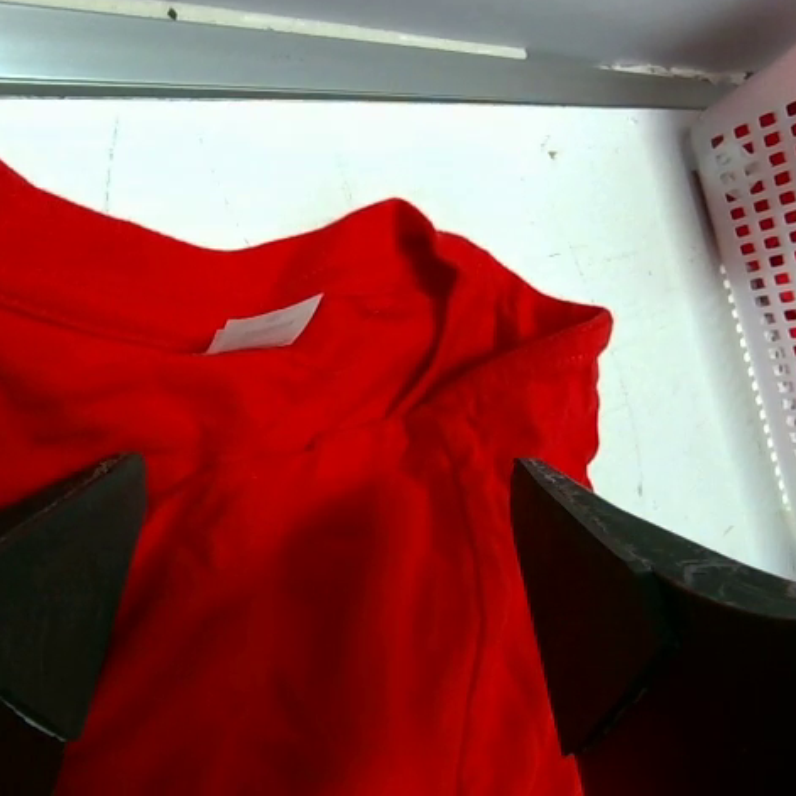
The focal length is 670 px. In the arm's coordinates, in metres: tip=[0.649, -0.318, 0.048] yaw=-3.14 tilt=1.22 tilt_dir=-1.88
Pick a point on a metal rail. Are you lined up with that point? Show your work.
Metal rail: at (327, 61)
Going straight down, the gripper lands at: (247, 481)
Offset right in the picture ≈ 0.029 m
Offset up in the picture ≈ 0.146 m
Picture right, in the arm's axes = (cos(yaw), sin(yaw)) = (cos(-3.14), sin(-3.14)) = (-1.000, -0.002)
Picture up, in the arm's axes = (-sin(yaw), cos(yaw)) = (0.002, -1.000)
Move = offset right × picture right + offset up × picture up = 0.029 × (-1.000, -0.002) + 0.146 × (0.002, -1.000) = (-0.029, -0.146) m
New position = tip + move = (0.649, -0.318) + (-0.029, -0.146) = (0.620, -0.464) m
Distance to move = √((-0.029)² + (-0.146)²) = 0.149 m
Lined up (within 0.02 m)? 0.149 ≥ 0.02, so no
